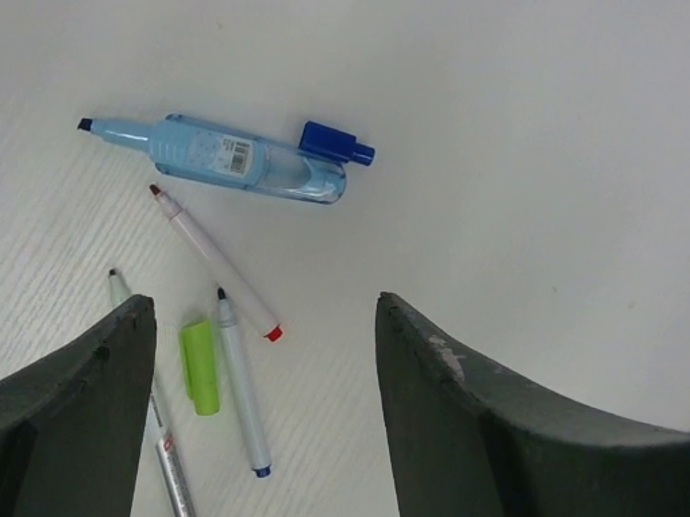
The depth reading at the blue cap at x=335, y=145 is 26 centimeters.
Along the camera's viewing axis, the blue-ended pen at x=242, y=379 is 26 centimeters out.
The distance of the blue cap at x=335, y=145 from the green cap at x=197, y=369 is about 12 centimeters.
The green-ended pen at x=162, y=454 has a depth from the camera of 26 centimeters.
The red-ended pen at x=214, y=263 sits 26 centimeters from the camera.
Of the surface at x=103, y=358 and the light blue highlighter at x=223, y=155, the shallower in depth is the surface at x=103, y=358.
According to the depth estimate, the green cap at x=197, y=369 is 25 centimeters from the camera.
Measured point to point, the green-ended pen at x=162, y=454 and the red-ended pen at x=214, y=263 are 9 centimeters apart.
